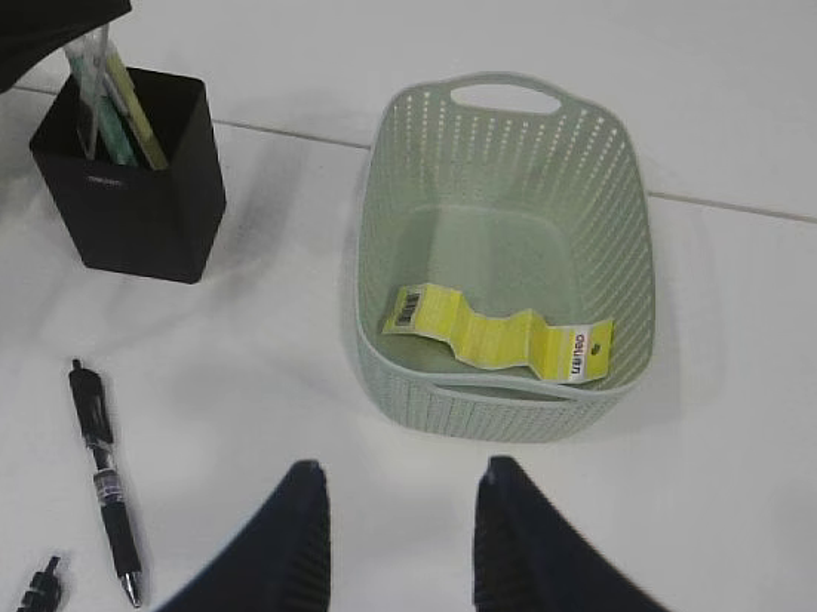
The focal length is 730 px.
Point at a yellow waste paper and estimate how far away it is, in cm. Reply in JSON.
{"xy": [562, 354], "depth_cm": 43.9}
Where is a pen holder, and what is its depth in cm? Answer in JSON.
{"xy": [138, 221], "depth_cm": 41.6}
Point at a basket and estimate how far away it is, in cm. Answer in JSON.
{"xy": [513, 208], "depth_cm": 50.9}
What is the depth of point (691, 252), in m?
0.51
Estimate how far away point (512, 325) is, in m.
0.45
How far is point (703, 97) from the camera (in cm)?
59.5
